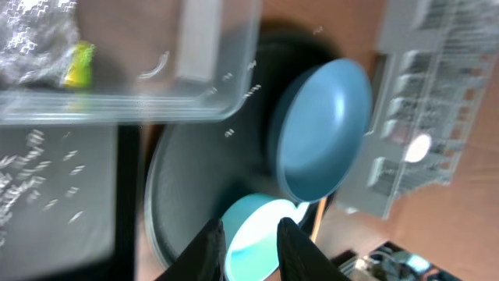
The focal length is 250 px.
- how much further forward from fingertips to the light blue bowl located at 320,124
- 303mm
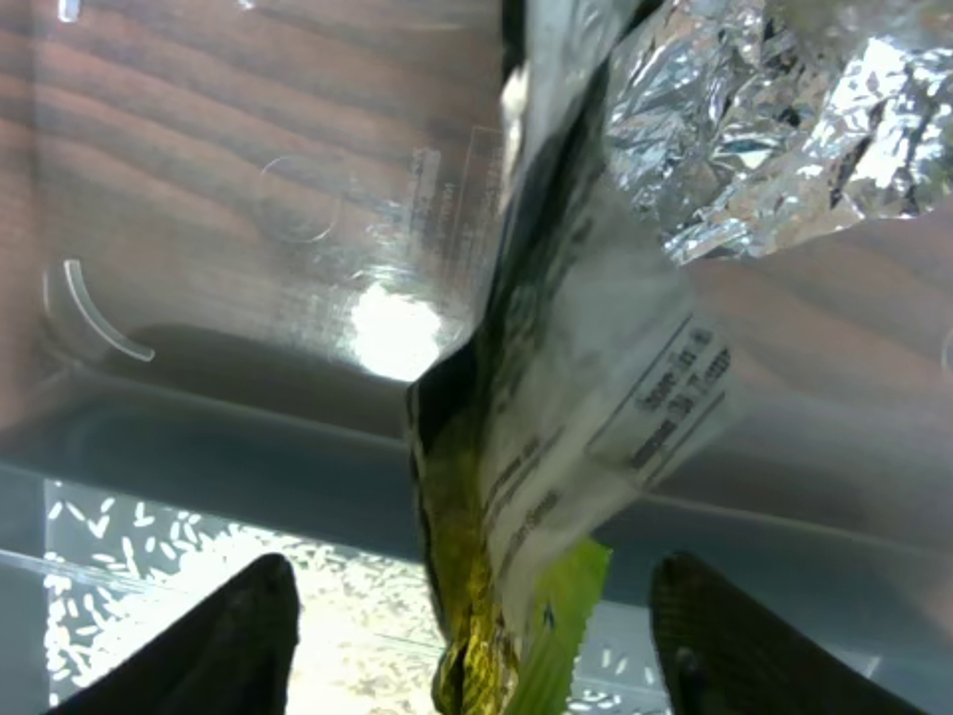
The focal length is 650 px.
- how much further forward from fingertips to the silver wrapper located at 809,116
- 78mm
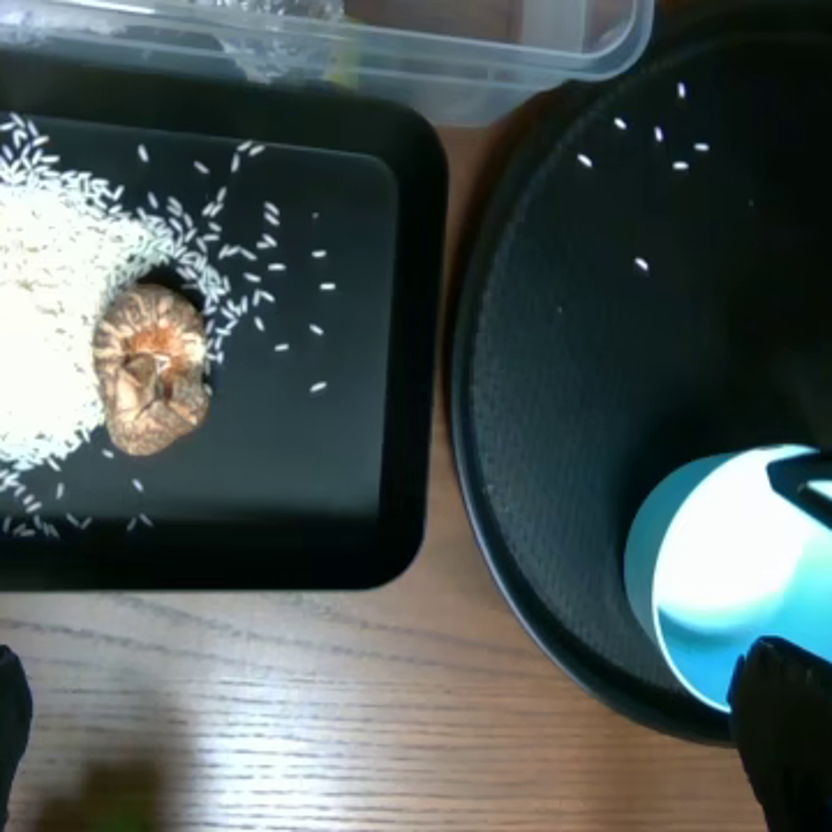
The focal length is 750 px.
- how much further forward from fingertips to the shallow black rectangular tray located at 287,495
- 204mm
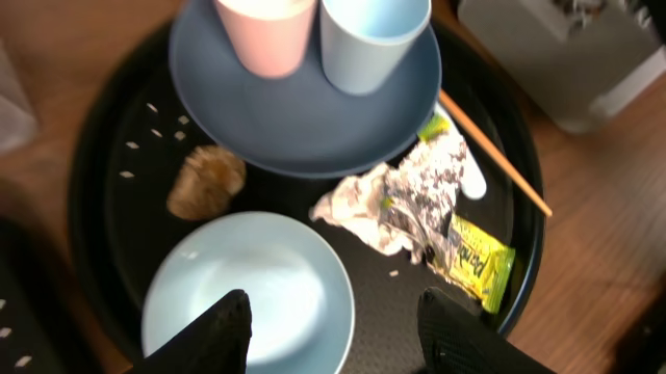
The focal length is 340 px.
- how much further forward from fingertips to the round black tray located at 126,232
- 130mm
